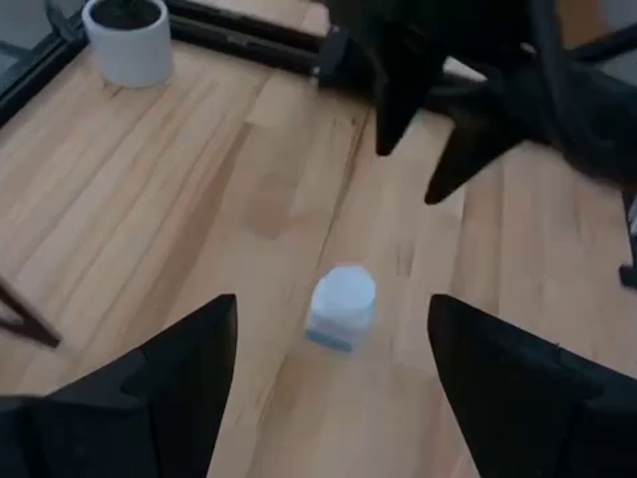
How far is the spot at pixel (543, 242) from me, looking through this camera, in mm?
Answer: about 490 millimetres
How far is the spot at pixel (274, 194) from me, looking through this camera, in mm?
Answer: about 472 millimetres
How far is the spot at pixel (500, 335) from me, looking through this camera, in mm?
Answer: about 83 millimetres
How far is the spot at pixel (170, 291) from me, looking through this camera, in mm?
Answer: about 393 millimetres
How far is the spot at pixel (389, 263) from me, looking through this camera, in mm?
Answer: about 444 millimetres
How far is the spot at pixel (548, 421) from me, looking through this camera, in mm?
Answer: about 66 millimetres
